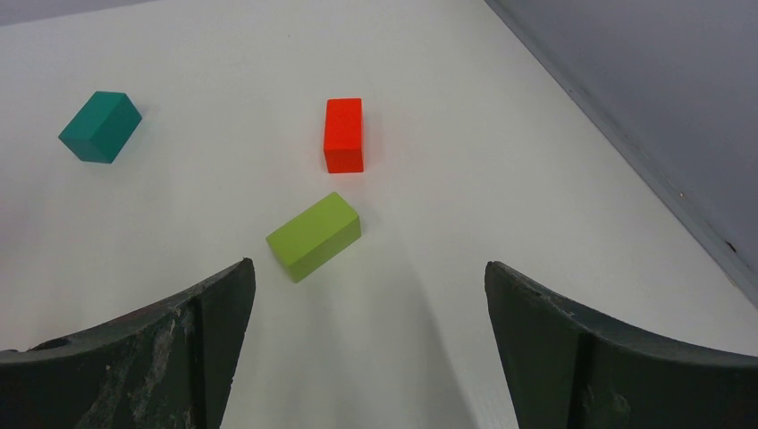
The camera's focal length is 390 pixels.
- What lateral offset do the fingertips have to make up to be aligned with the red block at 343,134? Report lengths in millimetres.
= 20 left
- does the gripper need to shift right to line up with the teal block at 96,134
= Nope.
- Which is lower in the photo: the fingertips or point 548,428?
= Point 548,428.
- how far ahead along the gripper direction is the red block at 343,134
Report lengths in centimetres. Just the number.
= 13
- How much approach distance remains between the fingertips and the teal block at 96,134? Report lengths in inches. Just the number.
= 5
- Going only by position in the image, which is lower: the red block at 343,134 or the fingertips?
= The fingertips.
